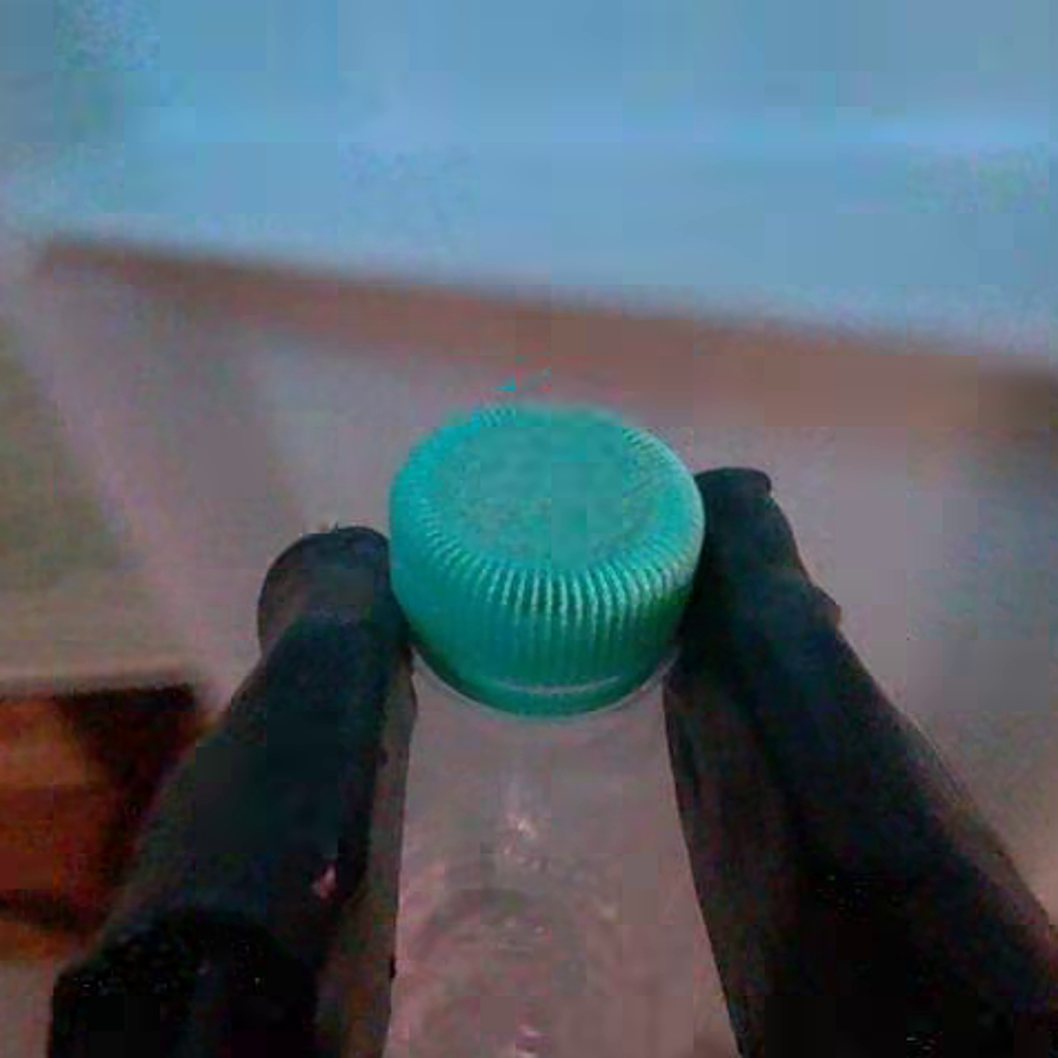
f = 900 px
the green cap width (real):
0.028 m
